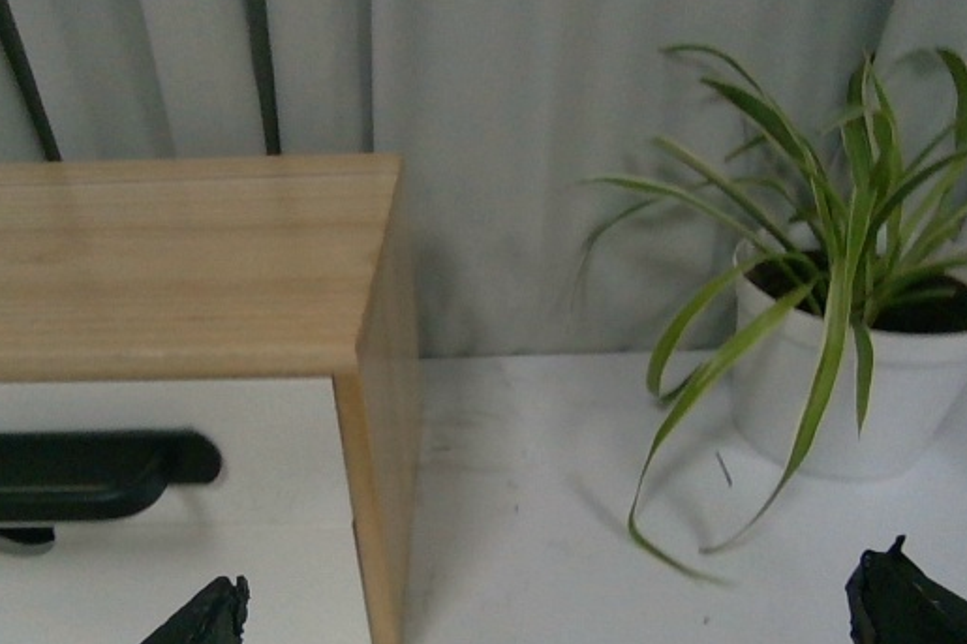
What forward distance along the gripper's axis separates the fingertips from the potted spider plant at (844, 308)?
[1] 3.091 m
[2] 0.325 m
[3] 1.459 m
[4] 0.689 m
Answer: 2
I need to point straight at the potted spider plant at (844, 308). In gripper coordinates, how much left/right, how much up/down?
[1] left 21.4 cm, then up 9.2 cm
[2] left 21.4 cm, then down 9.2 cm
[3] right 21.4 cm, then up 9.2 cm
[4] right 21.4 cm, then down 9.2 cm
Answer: 4
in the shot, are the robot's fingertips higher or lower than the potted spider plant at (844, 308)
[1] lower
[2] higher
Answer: 1
